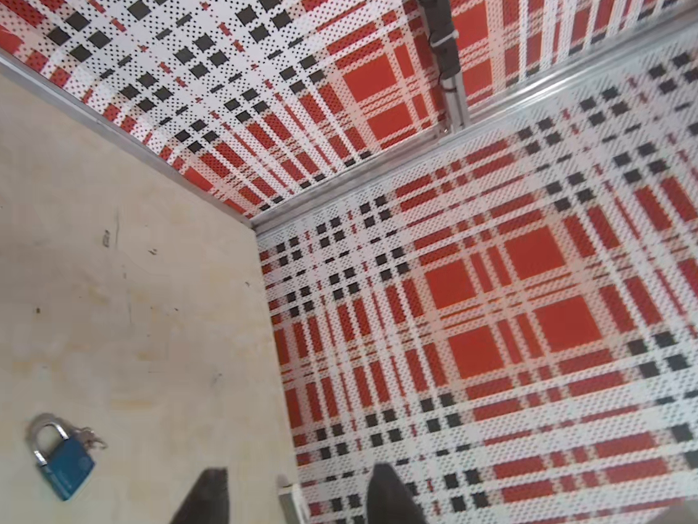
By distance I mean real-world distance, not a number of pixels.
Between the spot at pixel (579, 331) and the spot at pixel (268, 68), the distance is 594 mm.
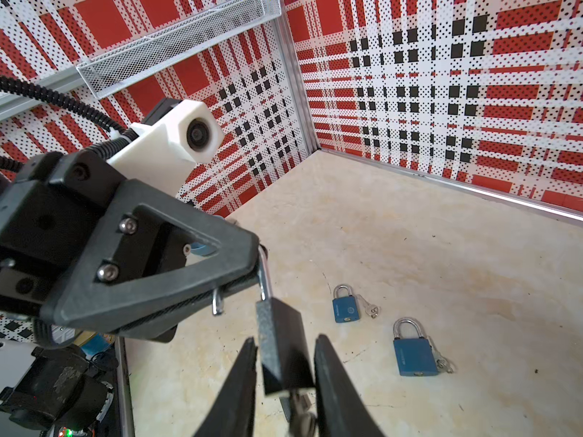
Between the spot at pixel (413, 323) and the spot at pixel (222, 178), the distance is 600 mm.
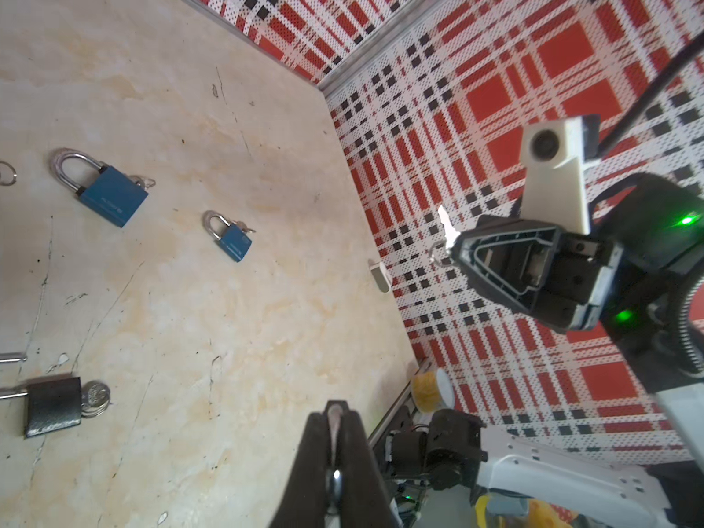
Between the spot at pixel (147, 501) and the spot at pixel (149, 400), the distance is 70 mm.
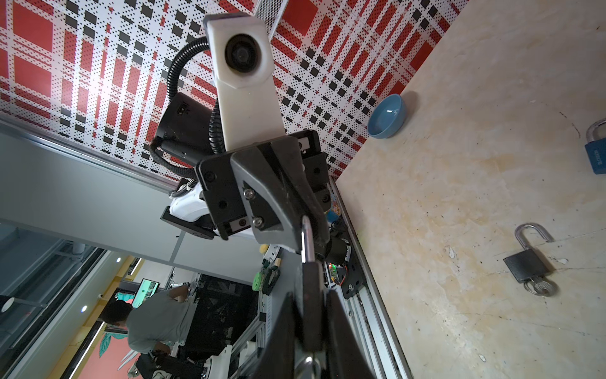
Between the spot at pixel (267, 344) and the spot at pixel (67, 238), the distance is 1163 mm.
